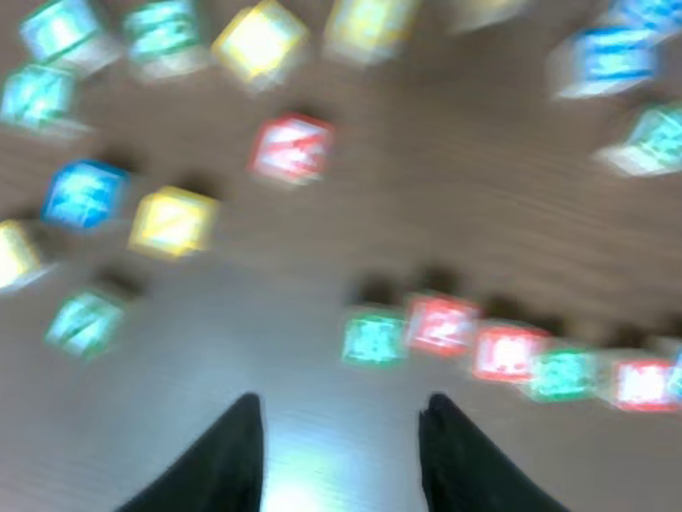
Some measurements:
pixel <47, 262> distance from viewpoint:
28 cm.
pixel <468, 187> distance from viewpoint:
30 cm.
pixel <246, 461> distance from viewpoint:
8 cm.
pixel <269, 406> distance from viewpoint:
30 cm.
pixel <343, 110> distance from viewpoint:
29 cm.
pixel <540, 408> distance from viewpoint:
30 cm.
